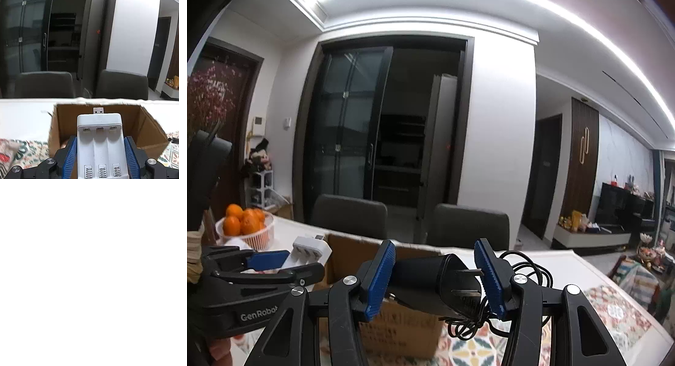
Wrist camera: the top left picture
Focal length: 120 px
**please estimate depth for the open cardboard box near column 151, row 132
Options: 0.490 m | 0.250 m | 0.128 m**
0.250 m

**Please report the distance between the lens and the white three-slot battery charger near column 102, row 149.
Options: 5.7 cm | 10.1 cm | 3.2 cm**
10.1 cm

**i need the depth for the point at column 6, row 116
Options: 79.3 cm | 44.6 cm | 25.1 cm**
44.6 cm

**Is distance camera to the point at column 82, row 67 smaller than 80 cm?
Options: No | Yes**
No

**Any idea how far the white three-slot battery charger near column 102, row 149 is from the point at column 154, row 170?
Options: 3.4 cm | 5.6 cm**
5.6 cm

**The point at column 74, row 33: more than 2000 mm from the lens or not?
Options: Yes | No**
Yes

